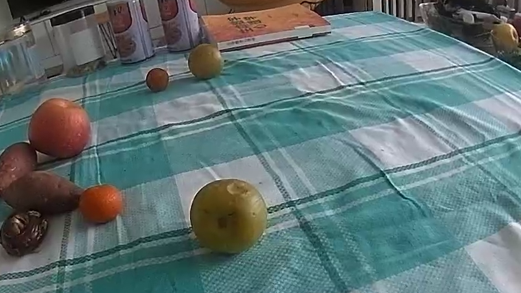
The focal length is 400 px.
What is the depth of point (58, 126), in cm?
38.1
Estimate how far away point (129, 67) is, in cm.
64.3
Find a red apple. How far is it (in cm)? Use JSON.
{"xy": [61, 128], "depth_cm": 38.2}
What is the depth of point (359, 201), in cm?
28.1
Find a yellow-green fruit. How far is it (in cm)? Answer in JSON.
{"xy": [230, 212], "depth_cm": 24.2}
